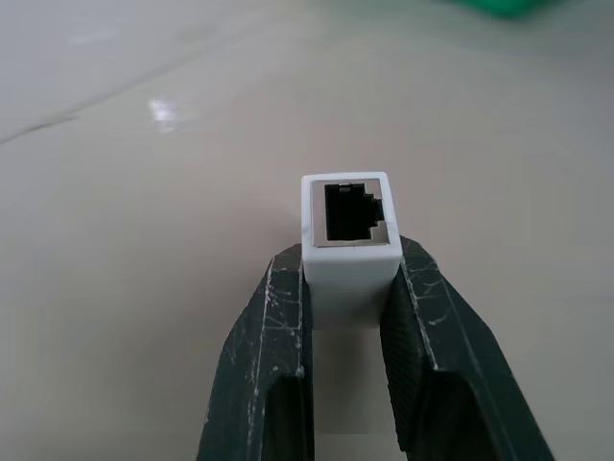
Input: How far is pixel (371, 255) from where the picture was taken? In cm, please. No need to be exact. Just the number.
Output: 7
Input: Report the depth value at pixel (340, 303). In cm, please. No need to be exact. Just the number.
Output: 8
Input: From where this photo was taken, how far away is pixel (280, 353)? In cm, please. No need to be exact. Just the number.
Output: 6
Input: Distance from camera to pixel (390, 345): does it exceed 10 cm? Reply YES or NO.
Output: NO.
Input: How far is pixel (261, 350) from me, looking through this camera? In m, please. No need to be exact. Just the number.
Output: 0.06
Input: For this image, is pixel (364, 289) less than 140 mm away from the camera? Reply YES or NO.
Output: YES.
